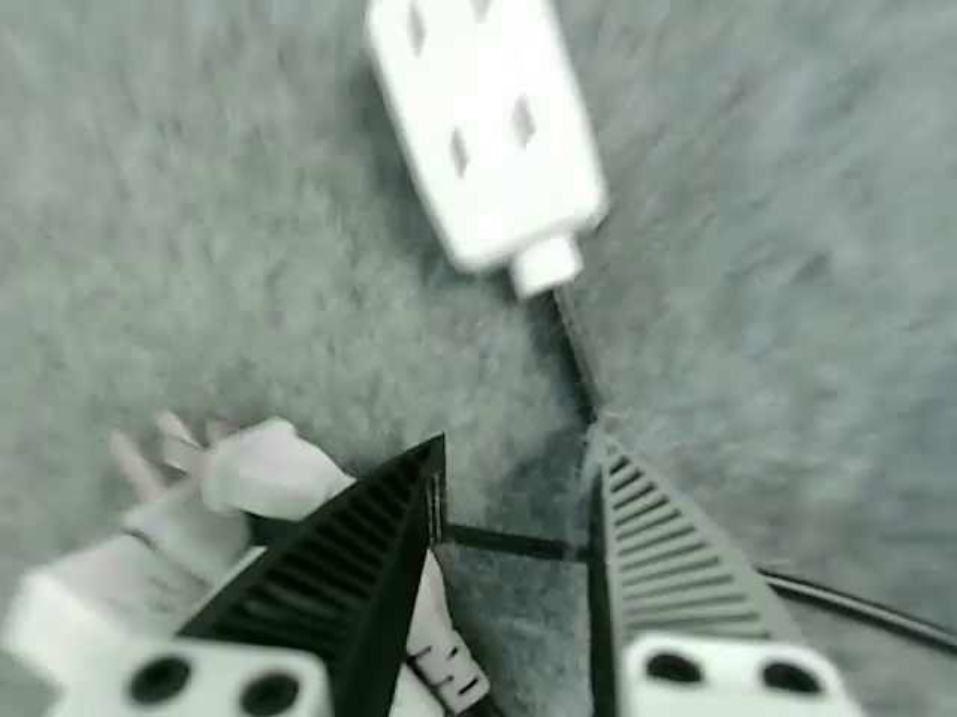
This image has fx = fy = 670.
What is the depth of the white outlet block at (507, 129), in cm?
11.6
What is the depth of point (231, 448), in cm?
13.2
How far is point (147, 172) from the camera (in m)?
0.151
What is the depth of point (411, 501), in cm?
11.1
